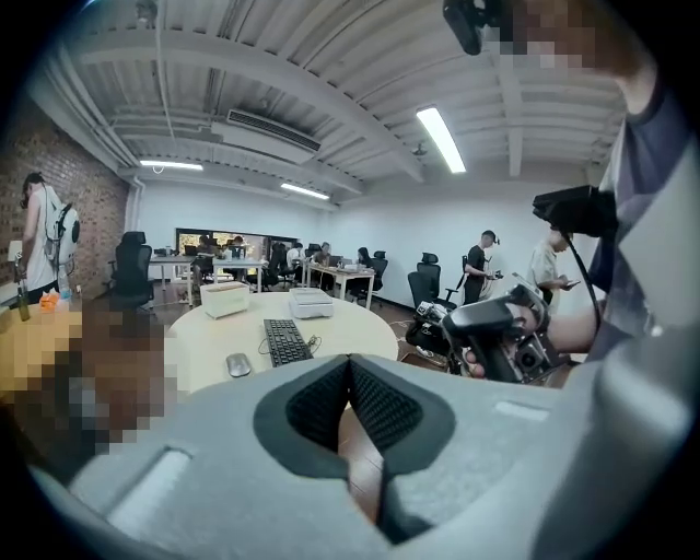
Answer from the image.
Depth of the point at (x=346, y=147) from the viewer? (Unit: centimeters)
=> 250.0 cm
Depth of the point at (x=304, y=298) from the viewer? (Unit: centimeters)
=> 81.6 cm
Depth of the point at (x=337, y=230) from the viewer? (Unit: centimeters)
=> 471.9 cm
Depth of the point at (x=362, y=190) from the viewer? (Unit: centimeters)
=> 394.2 cm
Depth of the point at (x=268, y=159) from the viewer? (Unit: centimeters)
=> 241.8 cm
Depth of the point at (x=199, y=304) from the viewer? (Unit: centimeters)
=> 213.0 cm
